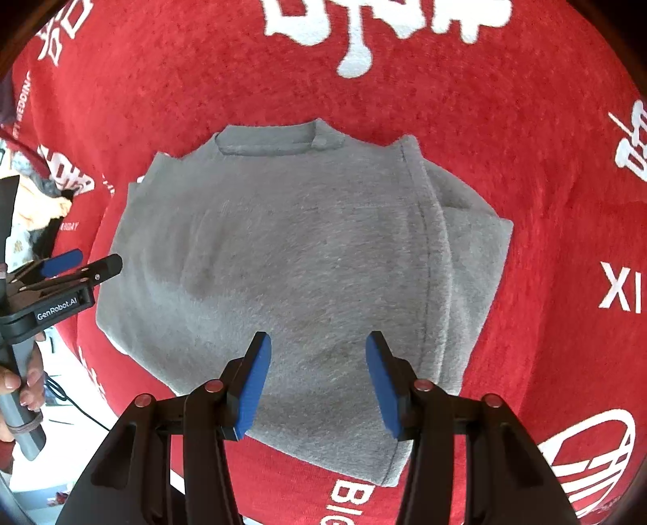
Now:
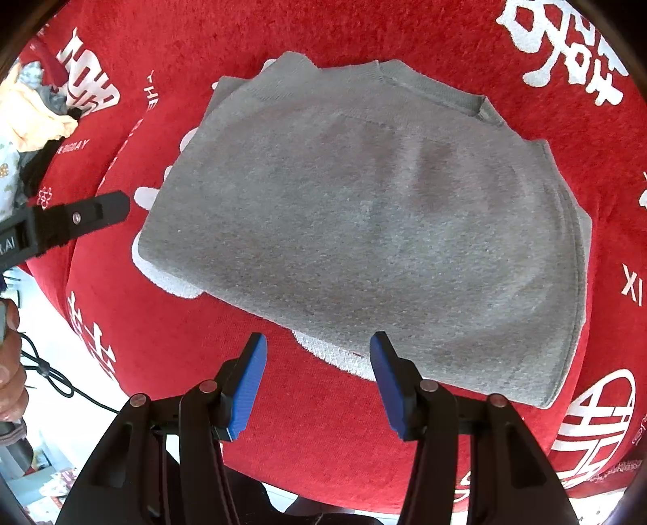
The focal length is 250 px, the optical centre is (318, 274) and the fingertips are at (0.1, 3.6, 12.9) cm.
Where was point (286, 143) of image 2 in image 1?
[146, 248]
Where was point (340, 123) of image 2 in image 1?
[172, 223]
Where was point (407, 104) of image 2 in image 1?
[229, 175]
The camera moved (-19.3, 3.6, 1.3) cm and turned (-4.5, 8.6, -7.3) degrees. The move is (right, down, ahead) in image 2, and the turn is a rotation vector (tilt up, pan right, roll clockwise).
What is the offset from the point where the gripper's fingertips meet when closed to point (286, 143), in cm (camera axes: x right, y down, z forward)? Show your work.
Same point in image 1: (146, 248)
Lens distortion: too large to triangulate
Estimated depth ≈ 18.9 cm
Right of the camera ≈ -2.7 cm
Down from the camera ≈ -11.1 cm
Offset = (right, down, depth) - fingertips = (-2.7, -11.1, 18.9) - (0.1, 3.6, 12.9) = (-2.8, -14.7, 6.0) cm
If I closed now, would that point be between the fingertips? no
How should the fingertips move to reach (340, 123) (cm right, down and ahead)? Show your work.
Same point in image 1: (172, 223)
Lens distortion: too large to triangulate
Estimated depth ≈ 18.8 cm
Right of the camera ≈ 1.9 cm
Down from the camera ≈ -13.1 cm
Offset = (right, down, depth) - fingertips = (1.9, -13.1, 18.8) - (0.1, 3.6, 12.9) = (1.8, -16.7, 5.9) cm
If I closed now, would that point be between the fingertips? no
